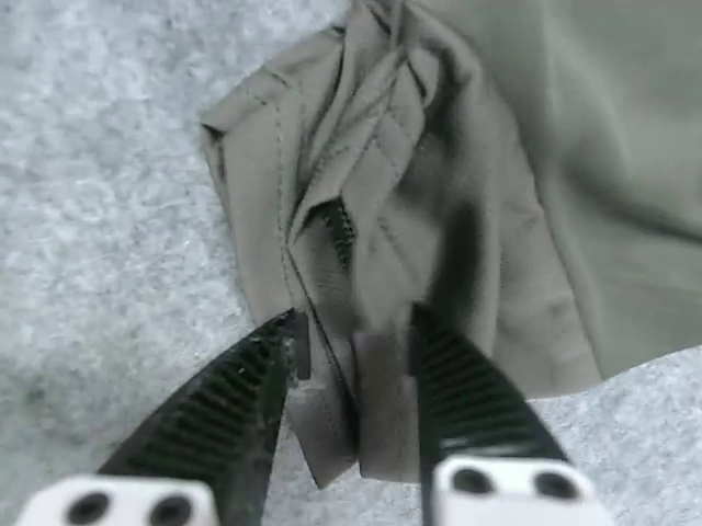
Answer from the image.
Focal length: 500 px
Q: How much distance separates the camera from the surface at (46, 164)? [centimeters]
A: Depth: 10 centimeters.
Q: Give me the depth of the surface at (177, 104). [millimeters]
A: Depth: 103 millimeters.
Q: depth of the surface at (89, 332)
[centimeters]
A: Approximately 12 centimeters.
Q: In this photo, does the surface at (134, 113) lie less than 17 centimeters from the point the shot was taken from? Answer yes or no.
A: Yes
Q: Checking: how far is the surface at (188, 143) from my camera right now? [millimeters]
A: Estimated at 107 millimeters.
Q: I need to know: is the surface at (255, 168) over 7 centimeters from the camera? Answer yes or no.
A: Yes
